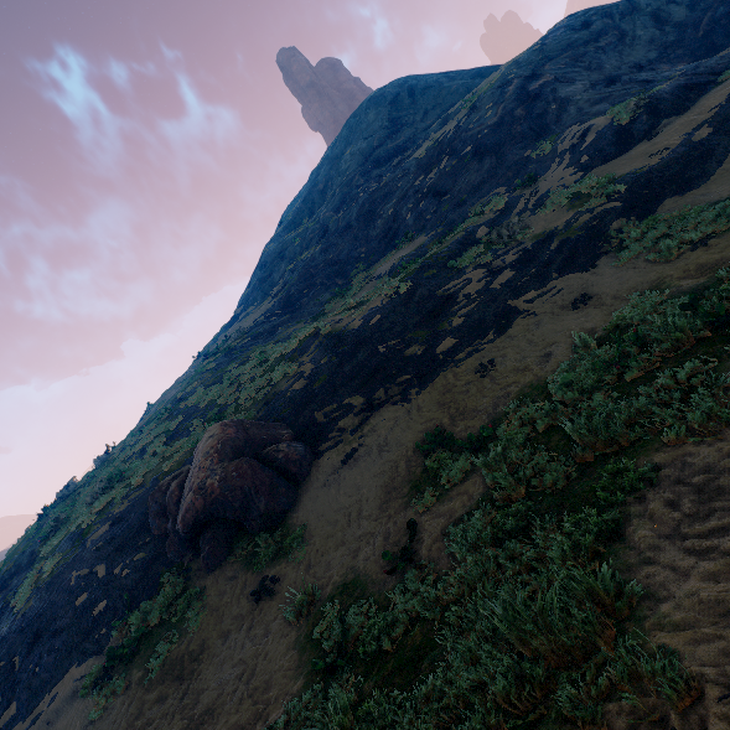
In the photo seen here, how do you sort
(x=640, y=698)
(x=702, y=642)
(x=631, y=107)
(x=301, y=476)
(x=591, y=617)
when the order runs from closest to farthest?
(x=640, y=698) → (x=702, y=642) → (x=591, y=617) → (x=301, y=476) → (x=631, y=107)

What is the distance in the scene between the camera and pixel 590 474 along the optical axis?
4604 millimetres

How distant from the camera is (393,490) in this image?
7929 mm

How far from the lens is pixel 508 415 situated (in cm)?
720

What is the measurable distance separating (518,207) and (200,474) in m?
14.9

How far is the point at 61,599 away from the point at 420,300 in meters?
15.1

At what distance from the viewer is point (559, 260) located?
38.1ft

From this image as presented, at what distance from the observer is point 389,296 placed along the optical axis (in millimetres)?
15116

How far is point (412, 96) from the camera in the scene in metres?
36.6

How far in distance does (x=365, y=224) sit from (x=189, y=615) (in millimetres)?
24196

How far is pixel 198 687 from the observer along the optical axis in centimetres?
677

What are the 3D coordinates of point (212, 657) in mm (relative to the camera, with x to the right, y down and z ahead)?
(-2790, 5322, 7273)

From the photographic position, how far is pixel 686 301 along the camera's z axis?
616 cm

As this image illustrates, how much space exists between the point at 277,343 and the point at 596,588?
20.4 meters

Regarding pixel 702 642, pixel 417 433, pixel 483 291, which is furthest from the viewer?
pixel 483 291

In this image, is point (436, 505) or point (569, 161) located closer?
point (436, 505)

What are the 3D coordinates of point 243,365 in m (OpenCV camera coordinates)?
(-6.49, -0.02, 20.98)

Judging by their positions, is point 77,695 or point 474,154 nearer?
point 77,695

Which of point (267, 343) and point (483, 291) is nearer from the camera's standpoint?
point (483, 291)

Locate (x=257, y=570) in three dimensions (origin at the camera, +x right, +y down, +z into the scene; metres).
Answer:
(-2.37, 4.49, 8.72)

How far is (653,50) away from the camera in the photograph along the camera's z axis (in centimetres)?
2094

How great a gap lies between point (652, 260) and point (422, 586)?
8624 millimetres

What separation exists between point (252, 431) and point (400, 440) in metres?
5.02
